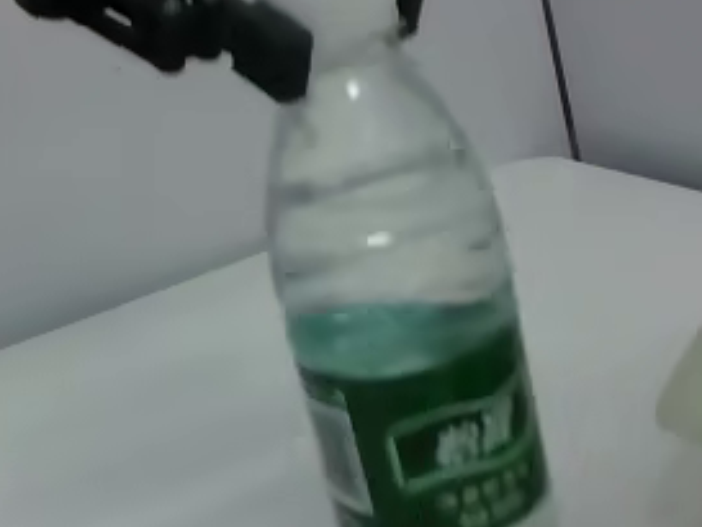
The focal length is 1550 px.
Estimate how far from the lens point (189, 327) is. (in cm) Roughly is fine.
80 centimetres
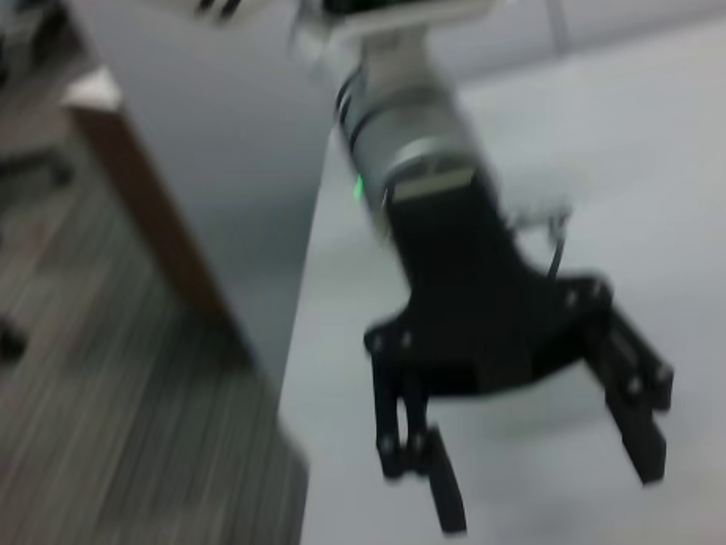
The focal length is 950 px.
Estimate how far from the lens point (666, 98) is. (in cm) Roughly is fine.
68 centimetres
